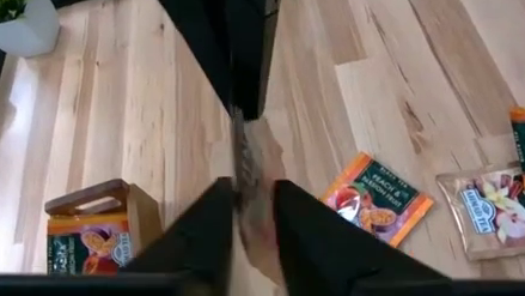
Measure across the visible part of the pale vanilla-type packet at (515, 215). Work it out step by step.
Actual size ≈ 6.5 cm
Edge pixels: (509, 164), (521, 253)
Size in pixels = √((521 − 509)² + (253 − 164)²) = 90 px
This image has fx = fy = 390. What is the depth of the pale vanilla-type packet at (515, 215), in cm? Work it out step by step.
Depth = focal length × actual size ÷ size in pixels = 390 × 6.5 ÷ 90 = 28.2 cm
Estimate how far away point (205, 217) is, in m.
0.079
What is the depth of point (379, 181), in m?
0.307
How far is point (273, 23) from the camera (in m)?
0.117
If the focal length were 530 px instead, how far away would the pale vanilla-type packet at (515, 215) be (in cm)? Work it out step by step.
Depth = focal length × actual size ÷ size in pixels = 530 × 6.5 ÷ 90 = 38.3 cm
